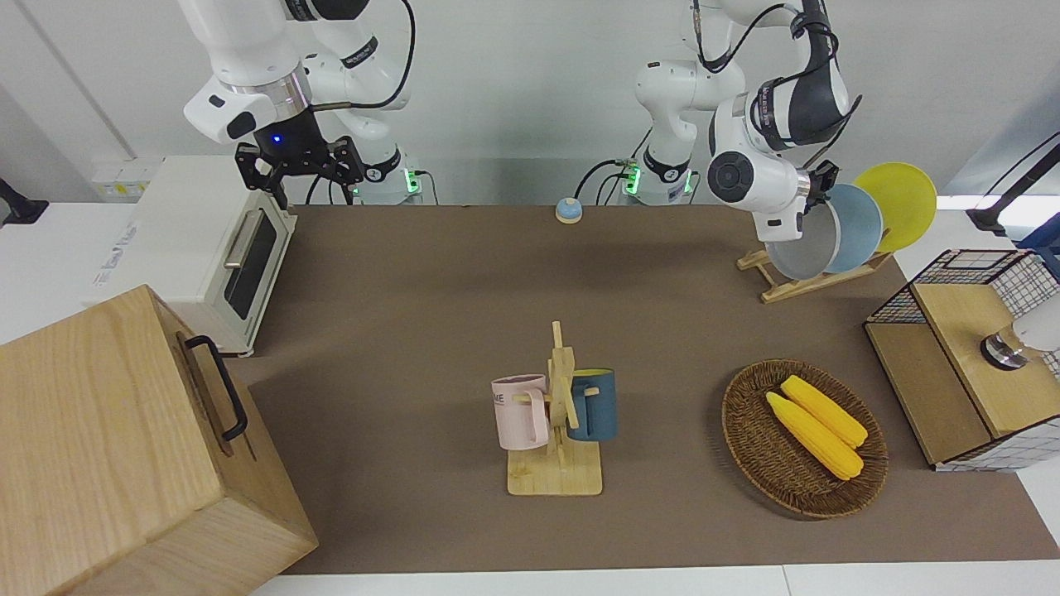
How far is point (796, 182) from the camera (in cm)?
77.1
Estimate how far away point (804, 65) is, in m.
0.689
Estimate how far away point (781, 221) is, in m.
0.812
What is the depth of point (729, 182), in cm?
72.3
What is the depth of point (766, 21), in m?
0.779
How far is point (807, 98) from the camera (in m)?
0.663
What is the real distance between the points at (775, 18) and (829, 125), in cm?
21.2
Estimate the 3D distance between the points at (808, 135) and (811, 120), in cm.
2.4
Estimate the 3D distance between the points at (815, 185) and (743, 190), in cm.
21.1
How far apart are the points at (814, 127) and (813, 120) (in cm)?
1.1
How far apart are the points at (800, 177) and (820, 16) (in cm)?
21.9
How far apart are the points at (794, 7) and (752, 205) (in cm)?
28.0
